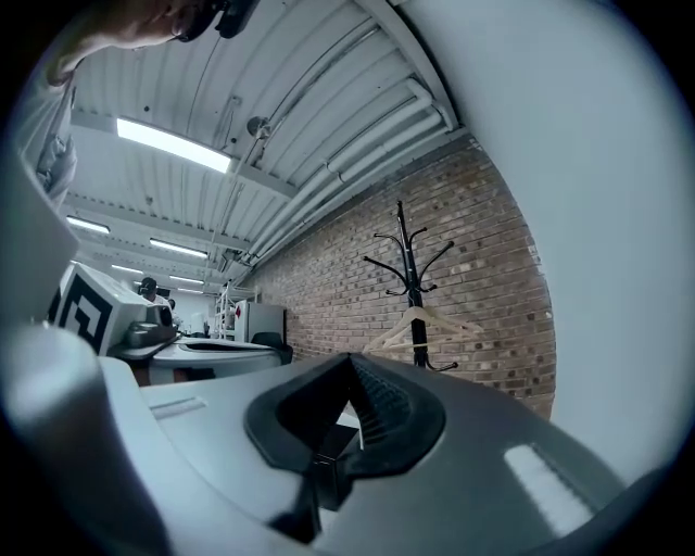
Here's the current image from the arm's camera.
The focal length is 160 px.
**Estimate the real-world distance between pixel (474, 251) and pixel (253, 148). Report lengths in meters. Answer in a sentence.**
A string stretched from pixel (474, 251) to pixel (253, 148) would measure 2.11 meters.

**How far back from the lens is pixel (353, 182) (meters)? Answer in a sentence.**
The camera is separated from pixel (353, 182) by 1.45 meters.

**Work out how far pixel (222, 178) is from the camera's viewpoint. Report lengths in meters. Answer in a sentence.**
Along the camera's viewing axis, pixel (222, 178) is 1.55 meters out.

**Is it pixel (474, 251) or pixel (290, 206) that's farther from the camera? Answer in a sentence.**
Of pixel (474, 251) and pixel (290, 206), the camera is farther from pixel (290, 206).

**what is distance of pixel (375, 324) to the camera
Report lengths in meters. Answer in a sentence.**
Pixel (375, 324) sits 1.22 meters from the camera.

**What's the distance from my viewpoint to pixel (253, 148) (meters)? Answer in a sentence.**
Pixel (253, 148) is at a depth of 1.28 meters.

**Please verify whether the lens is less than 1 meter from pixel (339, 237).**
No

